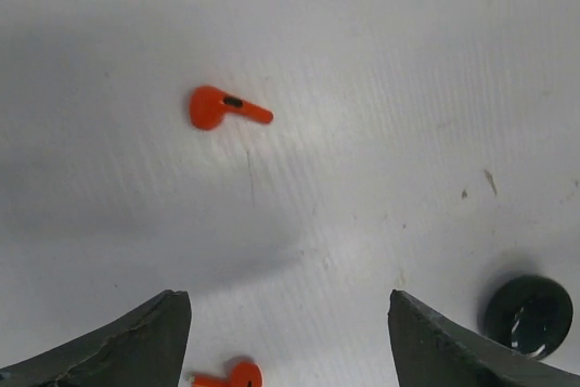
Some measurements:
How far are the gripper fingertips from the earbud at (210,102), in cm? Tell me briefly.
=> 7.9cm, roughly.
